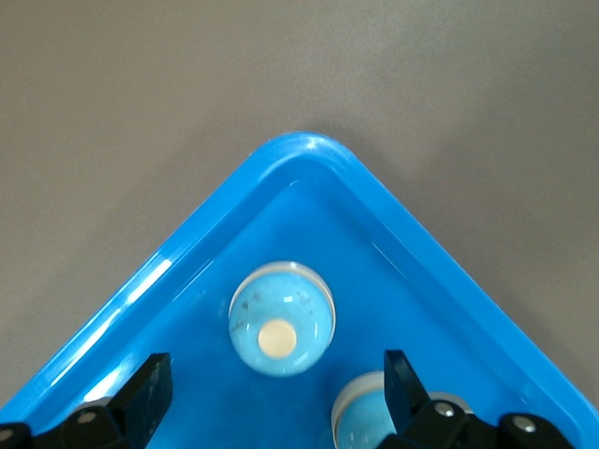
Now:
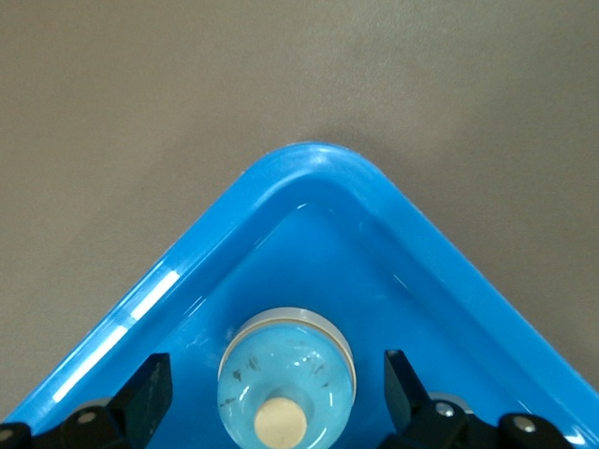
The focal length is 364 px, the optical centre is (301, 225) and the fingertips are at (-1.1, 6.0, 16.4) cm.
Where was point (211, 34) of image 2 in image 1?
[225, 46]
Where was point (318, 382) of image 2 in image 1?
[306, 311]
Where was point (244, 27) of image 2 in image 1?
[251, 42]
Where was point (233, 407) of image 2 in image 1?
[241, 330]
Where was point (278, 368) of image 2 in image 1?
[276, 300]
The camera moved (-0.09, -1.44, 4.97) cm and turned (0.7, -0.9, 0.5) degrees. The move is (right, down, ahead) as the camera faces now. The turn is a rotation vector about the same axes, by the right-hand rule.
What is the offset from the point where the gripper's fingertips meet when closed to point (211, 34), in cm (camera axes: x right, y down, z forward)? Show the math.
Match in image 1: (225, 46)
Lens distortion: small
Without the rotation = (225, 46) rotated by (-0.7, 0.9, -0.5) degrees = (230, 53)
Disparity in x = 230 - 211 = 19 px
Pixels from centre = 230 - 301 = -71 px
Depth = (focal length * move right - pixels from centre * move ahead) / disparity = (364 * (-0.09) - (-71) * 4.97) / 19 = (-32.76 - (-352.87)) / 19 = 320.11 / 19 = 16.8 cm
Right of the camera ~ -4.2 cm
Down from the camera ~ -9.0 cm
Offset = (right, down, depth) - fingertips = (-4.2, -9.0, 16.8) - (-1.1, 6.0, 16.4) = (-3.1, -15.0, 0.4) cm
Between the fingers? no
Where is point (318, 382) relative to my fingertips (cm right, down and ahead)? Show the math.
Match in image 1: (306, 311)
Lens distortion: small
Without the rotation = (306, 311) rotated by (-0.7, 0.9, -0.5) degrees = (313, 316)
Disparity in y = 316 - 382 = -66 px
Pixels from centre = 316 - 225 = 91 px
Depth = (focal length * move down - pixels from centre * move ahead) / disparity = (364 * (-1.44) - 91 * 4.97) / (-66) = (-524.16 - 452.27) / (-66) = -976.43 / (-66) = 14.8 cm
Right of the camera = (x - centre x) * depth / focal length = (318 - 301) * 14.8 / 364 = 0.7 cm
Down from the camera = (y - centre y) * depth / focal length = (382 - 225) * 14.8 / 364 = 6.4 cm
Offset = (right, down, depth) - fingertips = (0.7, 6.4, 14.8) - (-1.1, 6.0, 16.4) = (1.8, 0.4, -1.6) cm
Between the fingers? yes
